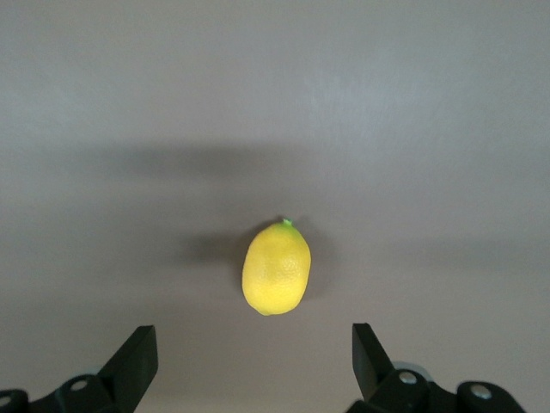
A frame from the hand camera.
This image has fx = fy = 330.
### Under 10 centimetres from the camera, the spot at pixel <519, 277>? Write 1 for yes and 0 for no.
0

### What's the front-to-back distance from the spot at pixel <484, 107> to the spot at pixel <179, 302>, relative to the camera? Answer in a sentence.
Depth-wise, the spot at pixel <179, 302> exceeds the spot at pixel <484, 107> by 6.0 centimetres.

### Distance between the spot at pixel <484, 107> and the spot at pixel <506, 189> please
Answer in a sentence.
The 3D distance between the spot at pixel <484, 107> and the spot at pixel <506, 189> comes to 8.0 centimetres.

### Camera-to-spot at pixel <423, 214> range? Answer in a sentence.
The spot at pixel <423, 214> has a depth from the camera of 32.1 centimetres.

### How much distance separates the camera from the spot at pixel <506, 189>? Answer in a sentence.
From where the picture was taken, the spot at pixel <506, 189> is about 31.1 centimetres away.

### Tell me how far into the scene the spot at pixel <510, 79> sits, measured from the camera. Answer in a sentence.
The distance from the camera to the spot at pixel <510, 79> is 29.0 centimetres.

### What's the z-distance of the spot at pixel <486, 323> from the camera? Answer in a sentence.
The distance from the camera to the spot at pixel <486, 323> is 34.3 centimetres.

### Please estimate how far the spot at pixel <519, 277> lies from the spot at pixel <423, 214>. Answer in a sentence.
The distance from the spot at pixel <519, 277> to the spot at pixel <423, 214> is 12.0 centimetres.

